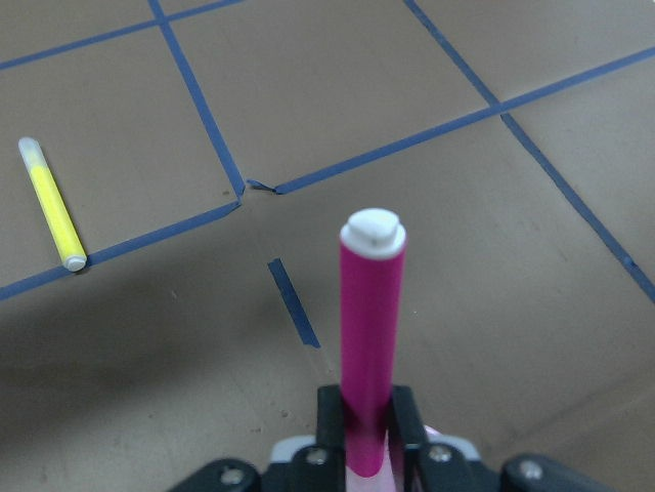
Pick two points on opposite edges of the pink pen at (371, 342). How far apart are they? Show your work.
Real size ≈ 1.5 cm
Opposite edges: (341, 342), (394, 342)
Apparent size = 394 - 341 = 53 px
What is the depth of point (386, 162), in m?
0.40
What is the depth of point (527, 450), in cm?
29.3
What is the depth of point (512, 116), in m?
0.42
